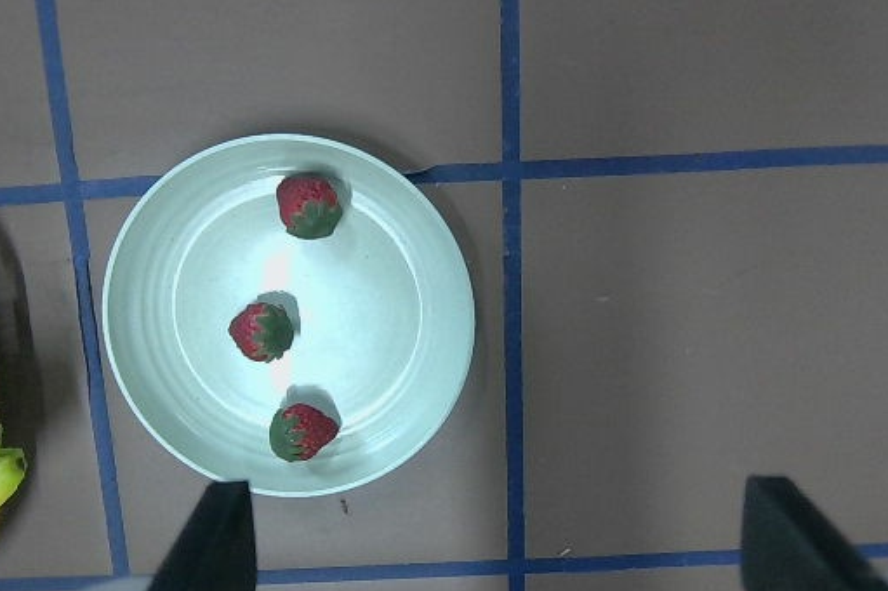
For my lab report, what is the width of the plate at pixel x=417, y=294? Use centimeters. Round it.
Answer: My estimate is 20 cm.
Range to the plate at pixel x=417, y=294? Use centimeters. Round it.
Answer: About 44 cm.
